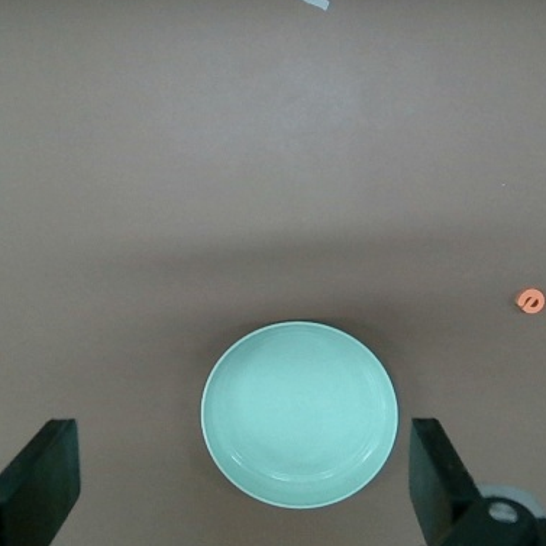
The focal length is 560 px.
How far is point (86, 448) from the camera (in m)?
0.596
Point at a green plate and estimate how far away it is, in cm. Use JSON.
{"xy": [300, 414], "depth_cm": 58.1}
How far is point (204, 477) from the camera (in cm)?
59.7
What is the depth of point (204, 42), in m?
0.550
